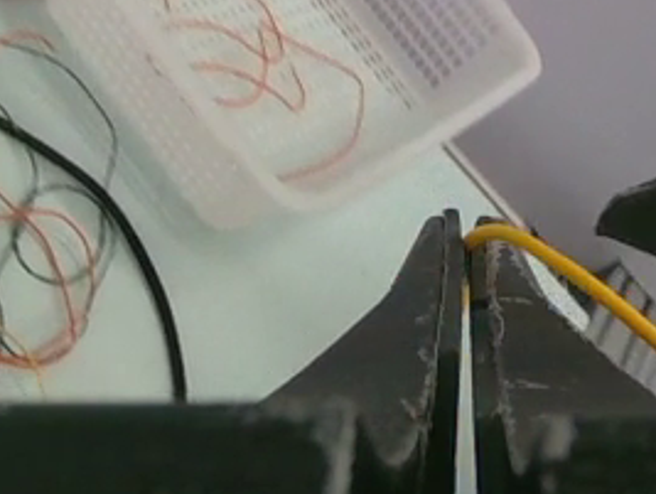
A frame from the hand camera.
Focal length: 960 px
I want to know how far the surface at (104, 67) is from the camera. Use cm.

Approx. 59.9 centimeters.

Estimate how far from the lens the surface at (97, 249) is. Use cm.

Approx. 58.2 centimeters.

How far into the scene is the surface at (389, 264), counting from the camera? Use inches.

Approx. 28.0 inches.

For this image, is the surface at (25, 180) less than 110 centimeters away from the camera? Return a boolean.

True

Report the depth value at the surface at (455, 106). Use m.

Approx. 0.733 meters.

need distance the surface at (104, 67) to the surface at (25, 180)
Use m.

Approx. 0.082 meters.

